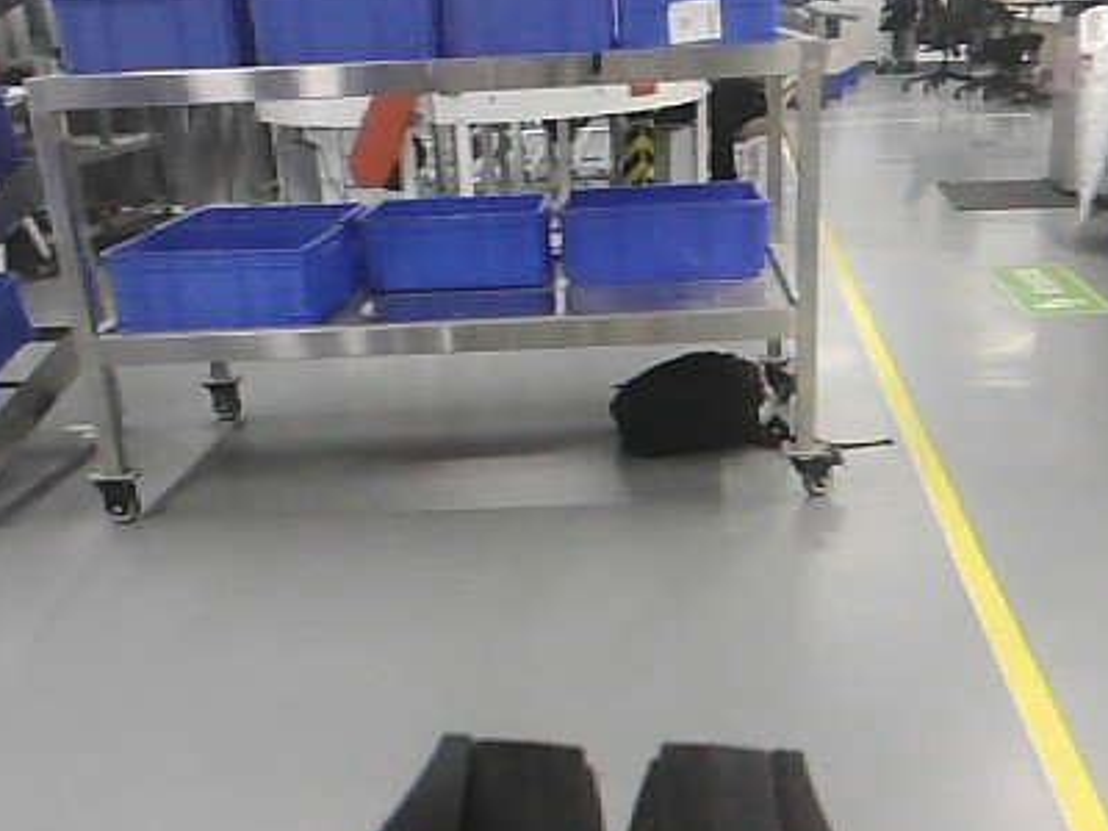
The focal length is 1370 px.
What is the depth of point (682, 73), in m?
2.48
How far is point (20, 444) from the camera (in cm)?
290.4
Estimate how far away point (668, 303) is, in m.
2.68
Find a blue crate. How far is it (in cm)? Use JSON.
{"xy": [231, 267], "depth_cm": 261.5}
